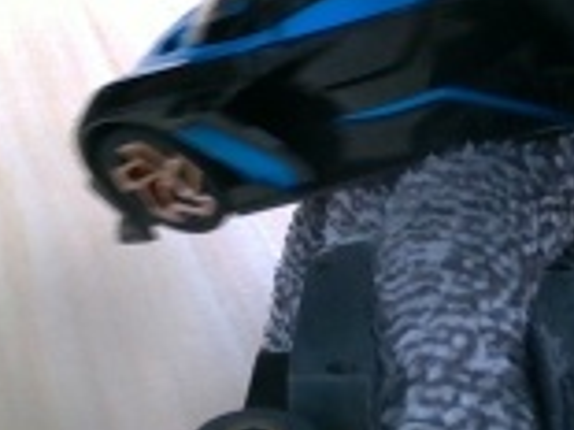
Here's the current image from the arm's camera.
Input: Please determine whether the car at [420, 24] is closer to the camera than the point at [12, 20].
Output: yes
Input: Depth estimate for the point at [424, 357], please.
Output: 8.0cm
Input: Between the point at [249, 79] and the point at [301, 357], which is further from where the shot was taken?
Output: the point at [249, 79]
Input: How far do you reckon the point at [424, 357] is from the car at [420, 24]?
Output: 3.6cm
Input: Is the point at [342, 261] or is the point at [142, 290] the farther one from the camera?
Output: the point at [142, 290]
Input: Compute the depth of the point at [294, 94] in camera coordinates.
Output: 10.5cm
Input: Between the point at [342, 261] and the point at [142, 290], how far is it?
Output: 13.7cm
